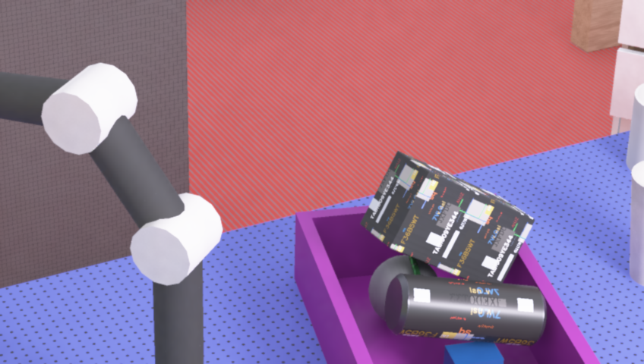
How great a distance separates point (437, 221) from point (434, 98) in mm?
2359

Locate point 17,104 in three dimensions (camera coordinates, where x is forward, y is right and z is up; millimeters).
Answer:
(1391, -247, 63)

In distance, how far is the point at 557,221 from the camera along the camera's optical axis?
1.775 m

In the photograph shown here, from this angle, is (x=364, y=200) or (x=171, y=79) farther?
(x=171, y=79)

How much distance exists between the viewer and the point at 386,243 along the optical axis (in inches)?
59.45

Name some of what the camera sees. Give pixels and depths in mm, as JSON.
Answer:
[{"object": "box", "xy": [446, 221], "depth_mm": 1518}]

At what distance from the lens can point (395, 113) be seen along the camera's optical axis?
3.790 m

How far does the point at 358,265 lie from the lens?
65.49 inches

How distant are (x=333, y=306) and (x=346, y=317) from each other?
0.020 metres

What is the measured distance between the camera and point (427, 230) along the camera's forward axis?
1.514 m

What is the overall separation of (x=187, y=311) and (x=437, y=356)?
11.41 inches

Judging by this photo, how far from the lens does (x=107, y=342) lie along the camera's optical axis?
156.9cm

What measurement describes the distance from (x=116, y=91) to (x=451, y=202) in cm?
34.6

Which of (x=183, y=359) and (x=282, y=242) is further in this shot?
(x=282, y=242)

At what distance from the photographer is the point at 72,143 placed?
1.315 metres

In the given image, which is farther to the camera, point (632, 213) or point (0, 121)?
point (0, 121)

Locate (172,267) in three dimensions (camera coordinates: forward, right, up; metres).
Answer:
(1.332, -0.117, -0.067)

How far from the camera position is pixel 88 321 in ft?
5.241
